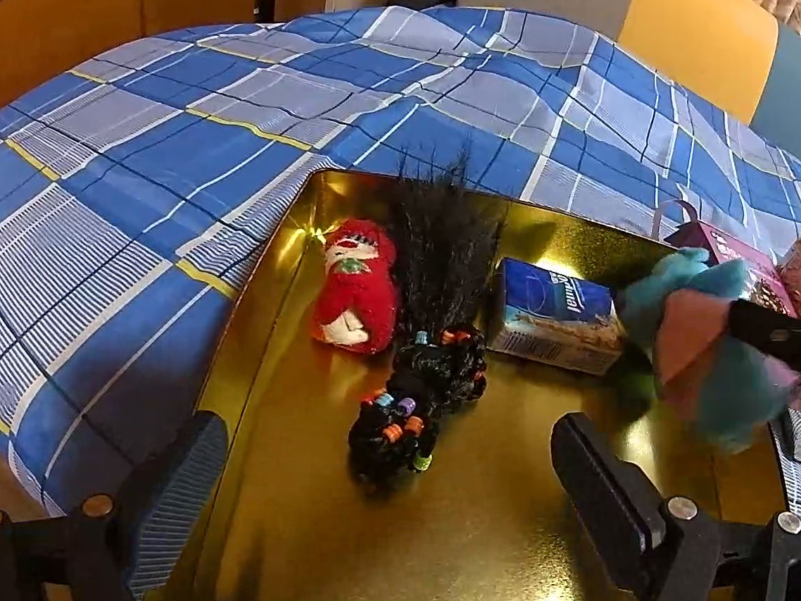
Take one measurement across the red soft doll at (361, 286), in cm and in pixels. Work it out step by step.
Actual span ≈ 3.6 cm
Edges: (323, 281), (397, 291)
Span in the image = √((397 - 323)² + (291 - 281)²) = 75 px
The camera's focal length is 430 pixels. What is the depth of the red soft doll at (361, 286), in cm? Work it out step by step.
Depth = focal length · actual span / span in the image = 430 · 3.6 / 75 = 20.6 cm
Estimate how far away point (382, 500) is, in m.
0.175
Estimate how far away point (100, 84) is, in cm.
42.0
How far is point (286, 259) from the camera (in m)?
0.230
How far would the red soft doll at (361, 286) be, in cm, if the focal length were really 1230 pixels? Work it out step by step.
Depth = focal length · actual span / span in the image = 1230 · 3.6 / 75 = 59.0 cm
